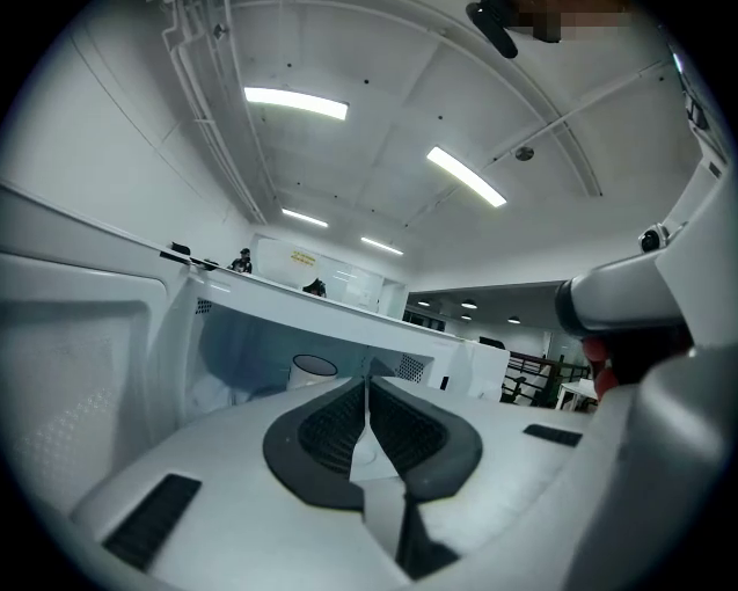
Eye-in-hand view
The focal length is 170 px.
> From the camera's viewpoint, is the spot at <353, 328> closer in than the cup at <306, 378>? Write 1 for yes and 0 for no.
1
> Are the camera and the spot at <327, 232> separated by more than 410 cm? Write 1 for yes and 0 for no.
1
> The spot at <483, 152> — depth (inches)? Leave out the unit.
74.3
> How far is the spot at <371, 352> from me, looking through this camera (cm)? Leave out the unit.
40.5
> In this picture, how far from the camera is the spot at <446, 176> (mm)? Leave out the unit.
2687
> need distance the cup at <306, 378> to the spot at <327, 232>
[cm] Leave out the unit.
562.9
